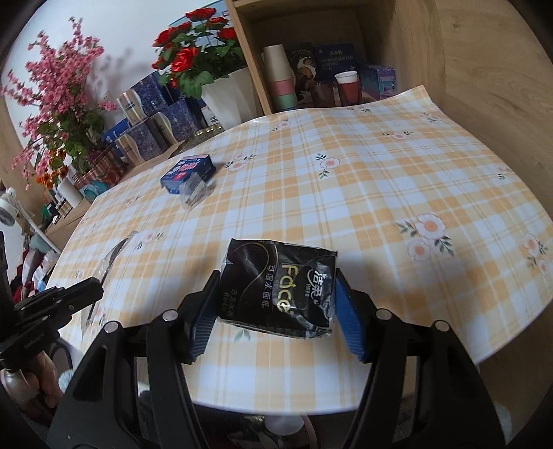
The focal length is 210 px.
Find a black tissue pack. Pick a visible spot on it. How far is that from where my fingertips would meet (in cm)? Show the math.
Where the fingertips would meet: at (278, 280), depth ~ 12.9 cm
Black tissue pack: at (280, 288), depth ~ 10.5 cm
Ahead = object depth - fingertip depth = 10.5 - 12.9 = -2.4 cm
Right of the fingertips ~ 0.0 cm
Down from the fingertips ~ -0.3 cm
Straight-line distance = sqrt(ahead**2 + right**2 + down**2) = sqrt((-2.4)**2 + 0.0**2 + (-0.3)**2) = 2.4 cm
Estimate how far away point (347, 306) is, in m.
0.09
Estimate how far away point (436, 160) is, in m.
0.26
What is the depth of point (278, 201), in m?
0.29
